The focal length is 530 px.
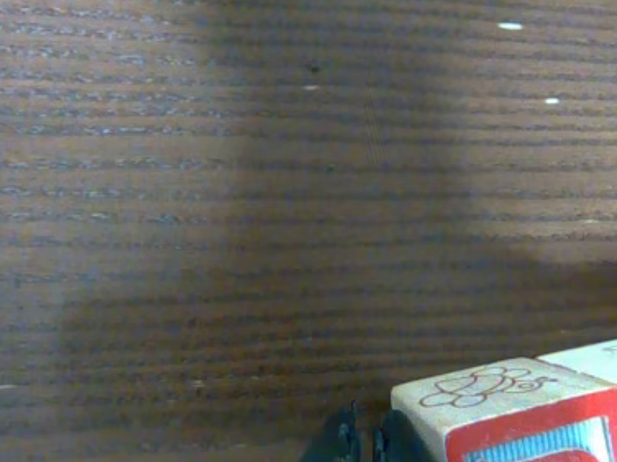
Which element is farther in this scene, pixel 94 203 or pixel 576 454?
pixel 94 203

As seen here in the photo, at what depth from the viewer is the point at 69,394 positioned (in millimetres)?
94

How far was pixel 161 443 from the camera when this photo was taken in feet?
0.312

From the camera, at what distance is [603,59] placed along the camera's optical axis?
0.110 metres

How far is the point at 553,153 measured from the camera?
4.22 inches

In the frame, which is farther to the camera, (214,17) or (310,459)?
(214,17)

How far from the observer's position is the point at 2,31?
98 millimetres

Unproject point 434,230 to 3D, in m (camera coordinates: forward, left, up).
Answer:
(0.103, -0.025, 0.000)

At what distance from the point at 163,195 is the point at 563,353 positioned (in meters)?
0.083

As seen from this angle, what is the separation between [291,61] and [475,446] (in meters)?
0.075

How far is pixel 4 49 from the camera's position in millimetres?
98

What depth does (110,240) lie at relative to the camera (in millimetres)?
97

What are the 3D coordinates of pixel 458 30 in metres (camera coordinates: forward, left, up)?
(0.107, -0.031, 0.041)

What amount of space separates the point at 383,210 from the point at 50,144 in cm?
6.0

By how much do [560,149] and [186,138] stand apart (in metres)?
0.075

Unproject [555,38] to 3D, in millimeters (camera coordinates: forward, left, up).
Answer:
(109, -53, 41)

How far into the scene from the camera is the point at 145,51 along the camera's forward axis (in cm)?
10.0

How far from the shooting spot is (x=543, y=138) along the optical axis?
0.107m

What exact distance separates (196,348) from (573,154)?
85 millimetres
